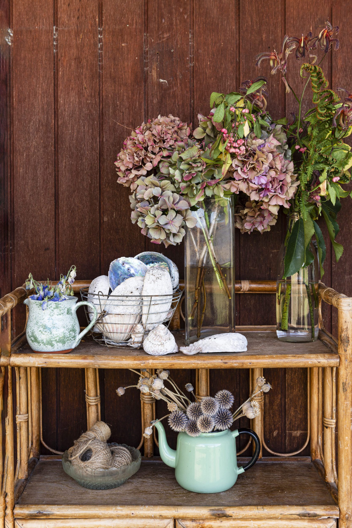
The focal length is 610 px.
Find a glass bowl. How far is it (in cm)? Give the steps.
Location: (103, 474)
Endpoints: (67, 474), (139, 467)
Size in pixels = √((139 - 67)² + (474 - 467)²) = 72 px
Actual size ≈ 15.9 cm
Distance from the camera = focal length × actual size / size in pixels = 610 × 15.9 / 72 = 134.7 cm
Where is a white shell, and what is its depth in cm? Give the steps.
Location: (217, 344)
Endpoints: (180, 349), (246, 340)
Size in pixels = √((246 - 180)² + (349 - 340)²) = 67 px
Actual size ≈ 14.1 cm
Distance from the camera = focal length × actual size / size in pixels = 610 × 14.1 / 67 = 128.4 cm
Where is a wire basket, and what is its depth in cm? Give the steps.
Location: (128, 316)
Endpoints: (88, 321), (175, 309)
Size in pixels = √((175 - 88)² + (321 - 309)²) = 88 px
Actual size ≈ 19.0 cm
Distance from the camera = focal length × actual size / size in pixels = 610 × 19.0 / 88 = 131.7 cm
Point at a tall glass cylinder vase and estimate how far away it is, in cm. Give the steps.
Location: (209, 271)
Endpoints: (205, 337), (214, 198)
Size in pixels = √((214 - 205)² + (337 - 198)²) = 139 px
Actual size ≈ 30.7 cm
Distance from the camera = focal length × actual size / size in pixels = 610 × 30.7 / 139 = 134.7 cm
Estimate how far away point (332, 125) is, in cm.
126.9
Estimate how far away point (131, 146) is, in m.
1.365
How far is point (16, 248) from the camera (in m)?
1.534
